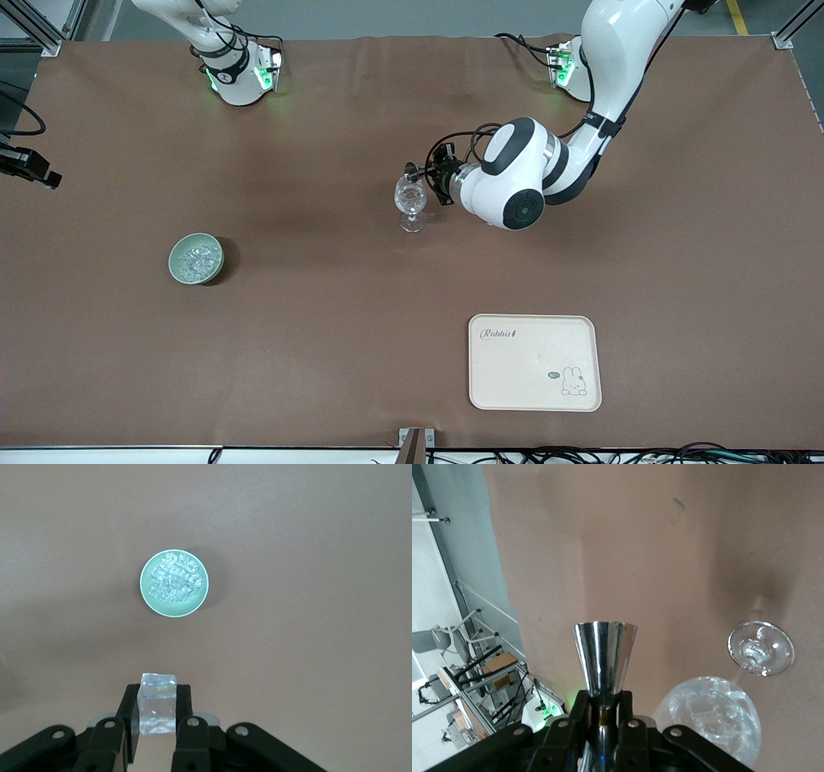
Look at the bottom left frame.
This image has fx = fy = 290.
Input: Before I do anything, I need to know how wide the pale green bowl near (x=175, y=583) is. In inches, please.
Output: Probably around 5.5 inches.
